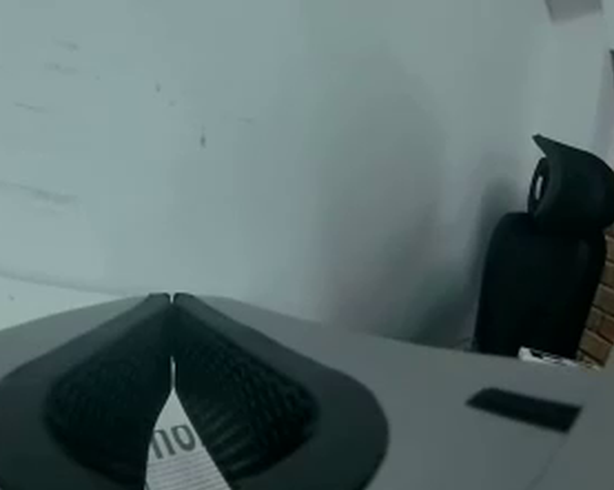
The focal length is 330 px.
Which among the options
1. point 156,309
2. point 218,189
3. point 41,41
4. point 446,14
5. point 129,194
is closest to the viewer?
point 156,309

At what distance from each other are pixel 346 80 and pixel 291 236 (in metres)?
0.26

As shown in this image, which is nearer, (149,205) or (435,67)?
(149,205)

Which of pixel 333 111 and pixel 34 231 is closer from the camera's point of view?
pixel 34 231

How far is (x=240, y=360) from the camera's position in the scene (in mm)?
86

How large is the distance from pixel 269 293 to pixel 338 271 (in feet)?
0.43

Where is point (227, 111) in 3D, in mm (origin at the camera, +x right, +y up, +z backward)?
(-98, 173, -414)

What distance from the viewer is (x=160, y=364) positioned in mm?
106

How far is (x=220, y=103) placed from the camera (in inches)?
15.91

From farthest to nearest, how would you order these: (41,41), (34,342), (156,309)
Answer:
(41,41) → (156,309) → (34,342)

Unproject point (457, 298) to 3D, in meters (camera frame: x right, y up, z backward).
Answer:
(0.375, -0.142, -0.915)

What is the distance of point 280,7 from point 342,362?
454mm

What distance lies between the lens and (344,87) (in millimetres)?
491

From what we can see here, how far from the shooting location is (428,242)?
0.75 m

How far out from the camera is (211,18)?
34.7 centimetres

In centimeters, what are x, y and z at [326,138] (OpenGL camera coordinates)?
(3.6, 15.7, -51.2)

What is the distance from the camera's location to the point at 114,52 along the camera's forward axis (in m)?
0.30

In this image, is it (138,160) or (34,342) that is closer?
(34,342)

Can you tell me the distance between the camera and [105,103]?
1.077ft

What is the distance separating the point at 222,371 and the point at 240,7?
1.411ft

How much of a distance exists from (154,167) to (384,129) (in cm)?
37.9

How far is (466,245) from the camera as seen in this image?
0.83 metres

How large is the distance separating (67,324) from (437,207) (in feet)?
2.37
